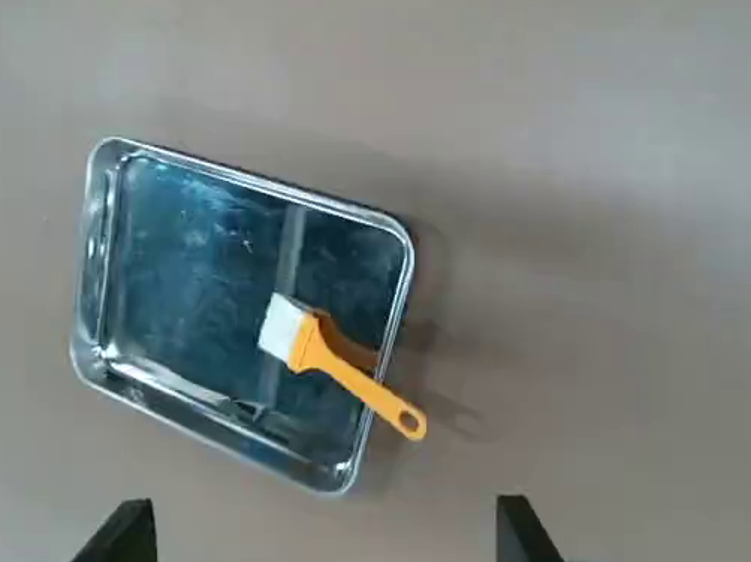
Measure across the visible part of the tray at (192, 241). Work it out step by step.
Physical size ≈ 20.5 cm
Edges: (190, 434), (263, 176)
Apparent size = √((263 - 190)² + (434 - 176)²) = 268 px
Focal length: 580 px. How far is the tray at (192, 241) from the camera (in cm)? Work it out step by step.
Depth = focal length · physical size / apparent size = 580 · 20.5 / 268 = 44.4 cm
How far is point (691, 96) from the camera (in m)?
0.302
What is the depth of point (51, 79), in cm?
46.4
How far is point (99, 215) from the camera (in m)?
0.452
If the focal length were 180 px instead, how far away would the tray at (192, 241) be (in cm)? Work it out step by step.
Depth = focal length · physical size / apparent size = 180 · 20.5 / 268 = 13.8 cm
